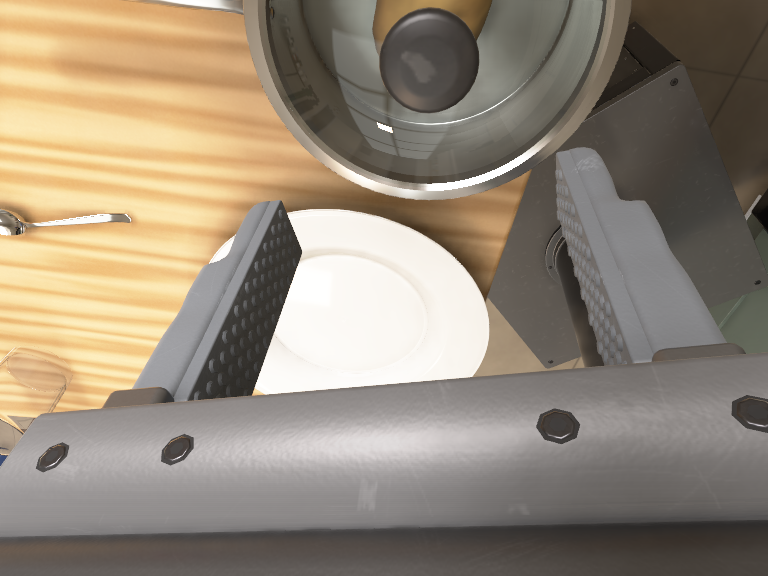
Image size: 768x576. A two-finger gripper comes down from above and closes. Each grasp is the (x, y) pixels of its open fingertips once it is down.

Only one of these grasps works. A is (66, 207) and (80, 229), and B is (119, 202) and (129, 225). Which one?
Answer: A

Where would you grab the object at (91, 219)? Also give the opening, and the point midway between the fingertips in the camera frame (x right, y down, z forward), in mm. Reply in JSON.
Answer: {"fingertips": [[56, 203], [68, 231]], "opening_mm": 29, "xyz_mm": [-280, -61, 454]}

